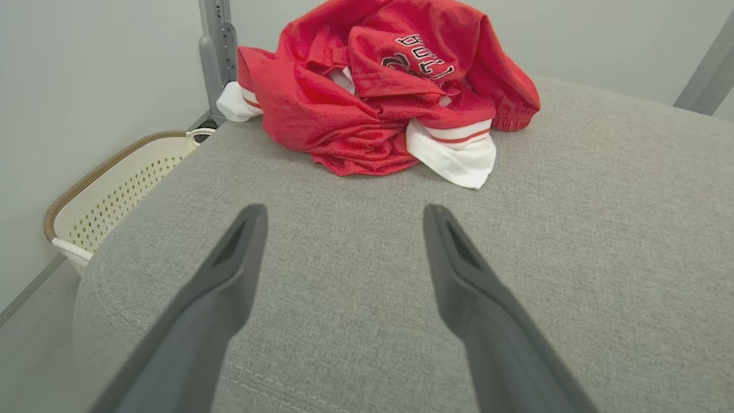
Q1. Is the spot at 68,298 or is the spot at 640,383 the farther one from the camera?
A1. The spot at 68,298

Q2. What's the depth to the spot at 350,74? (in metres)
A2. About 0.316m

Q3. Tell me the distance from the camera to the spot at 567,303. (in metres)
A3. About 0.253m

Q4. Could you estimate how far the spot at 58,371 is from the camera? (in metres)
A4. About 0.528m

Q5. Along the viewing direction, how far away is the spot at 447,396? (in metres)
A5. About 0.217m

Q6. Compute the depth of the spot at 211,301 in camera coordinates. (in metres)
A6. About 0.073m

